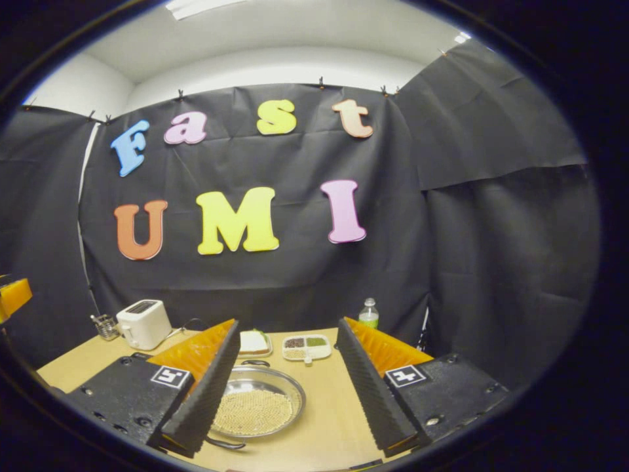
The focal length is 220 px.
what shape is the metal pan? round
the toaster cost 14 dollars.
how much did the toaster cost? 14 dollars
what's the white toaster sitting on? the wooden table
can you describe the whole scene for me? a two-fingered gripper with black and orange jaws reaches over a light wooden table holding a metal pan of small beige grains, a white toaster, a bottle and some dishes. behind it, black cloth covers the walls, with big colorful letters spelling "fast umi".
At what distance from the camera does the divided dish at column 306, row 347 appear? It's roughly 23.7 inches from the lens.
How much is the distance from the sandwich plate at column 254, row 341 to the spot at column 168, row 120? Estimated: 49.7 inches.
